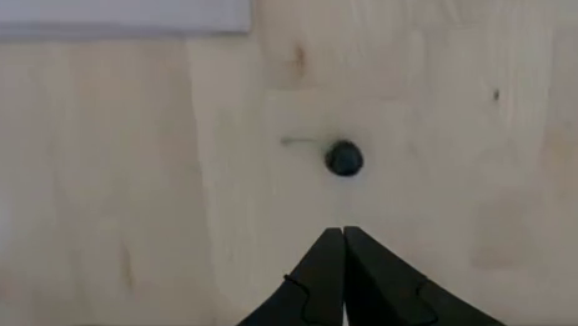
The z-distance from the camera to the ball near (x=343, y=159) is 25.5 centimetres.
From where the picture was taken, pixel (x=386, y=65) is about 25.8 centimetres away.
The depth of pixel (x=420, y=131) is 26.6 centimetres.
The ball near (x=343, y=159) and pixel (x=207, y=276) are 13.2 centimetres apart.
The direct distance between pixel (x=151, y=54) and pixel (x=318, y=229) works out to 16.0 centimetres.
Looking through the camera, pixel (x=151, y=54) is about 26.1 centimetres away.
